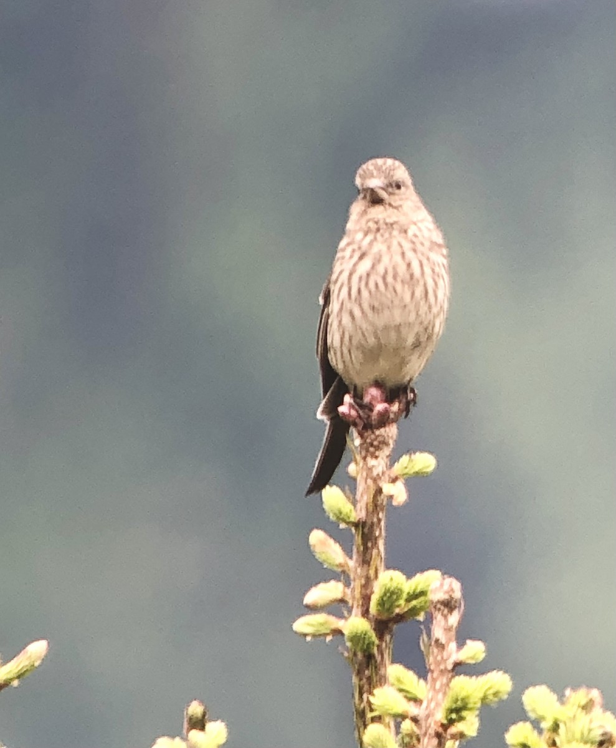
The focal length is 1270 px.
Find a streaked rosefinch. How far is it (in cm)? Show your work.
Location: (378, 308)
Edges: (321, 487), (405, 167)
Span in pixels = √((405 - 321)² + (487 - 167)²) = 331 px
Real span ≈ 13.8 cm
Distance = focal length × real span / span in pixels = 1270 × 13.8 / 331 = 52.9 cm
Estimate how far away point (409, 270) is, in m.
0.525
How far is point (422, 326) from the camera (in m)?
0.519
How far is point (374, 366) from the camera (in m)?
0.529
